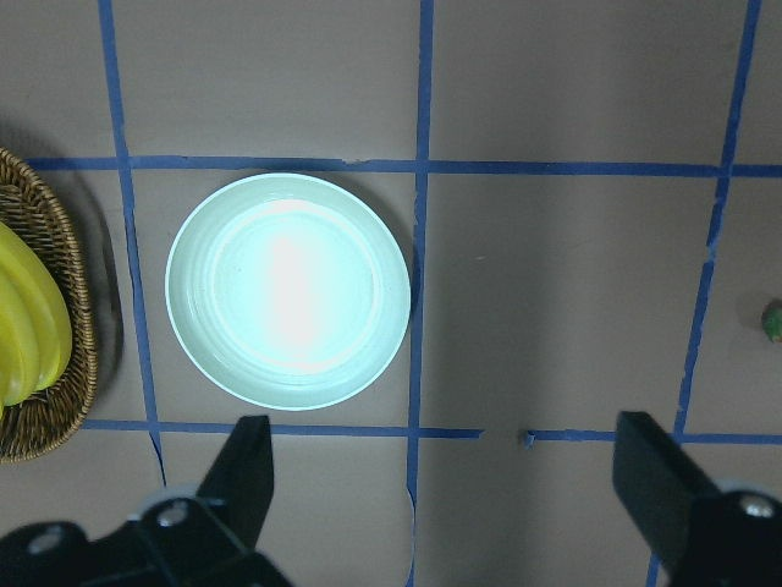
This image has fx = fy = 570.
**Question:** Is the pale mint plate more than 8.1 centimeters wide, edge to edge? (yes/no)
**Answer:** Yes.

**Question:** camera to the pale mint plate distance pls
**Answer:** 47.4 centimeters.

